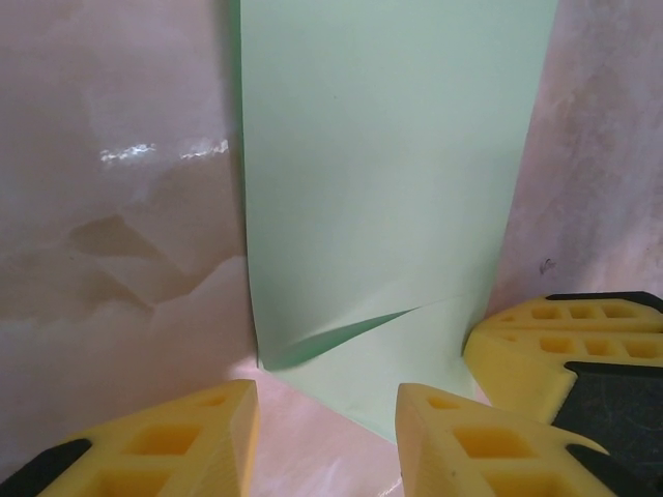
Give me the depth of the spot at pixel (213, 126). A rough figure will do.
83 mm
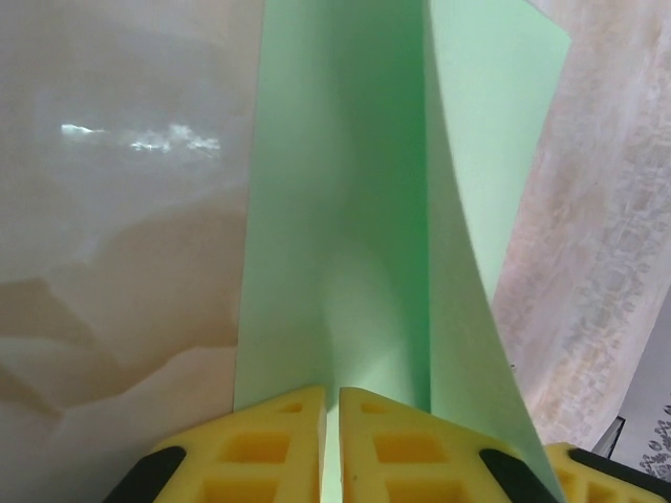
Give me the depth of the spot at pixel (517, 281). A rough figure will do.
152 mm
